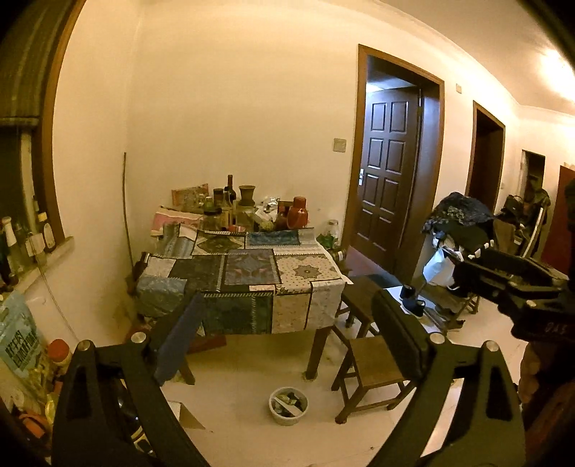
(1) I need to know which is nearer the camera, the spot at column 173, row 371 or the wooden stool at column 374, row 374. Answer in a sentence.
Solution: Out of the spot at column 173, row 371 and the wooden stool at column 374, row 374, closest to the camera is the spot at column 173, row 371.
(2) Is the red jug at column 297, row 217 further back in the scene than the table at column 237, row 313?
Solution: yes
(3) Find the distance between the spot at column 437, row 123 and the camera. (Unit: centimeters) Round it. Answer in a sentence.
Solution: In this image, the depth of the spot at column 437, row 123 is roughly 134 centimeters.
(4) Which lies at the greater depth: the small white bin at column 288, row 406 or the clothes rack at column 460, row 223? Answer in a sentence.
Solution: Comparing how far the small white bin at column 288, row 406 and the clothes rack at column 460, row 223 are from the camera, the farther is the clothes rack.
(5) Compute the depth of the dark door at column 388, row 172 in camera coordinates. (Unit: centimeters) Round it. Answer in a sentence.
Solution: Seen from the camera, the dark door at column 388, row 172 lies at a depth of 199 centimeters.
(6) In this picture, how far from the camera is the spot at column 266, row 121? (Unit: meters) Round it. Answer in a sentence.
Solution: From the viewpoint of this photo, the spot at column 266, row 121 is 1.16 meters away.
